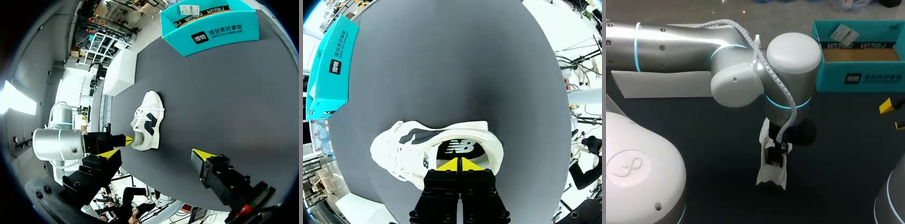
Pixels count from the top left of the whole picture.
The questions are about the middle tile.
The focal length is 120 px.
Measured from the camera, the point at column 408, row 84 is 259 mm away.
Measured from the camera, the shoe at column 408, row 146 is 172 mm away.
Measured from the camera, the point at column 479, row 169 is 86 mm away.
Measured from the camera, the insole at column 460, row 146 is 204 mm away.
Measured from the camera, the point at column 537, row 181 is 218 mm away.
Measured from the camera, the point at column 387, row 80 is 268 mm away.
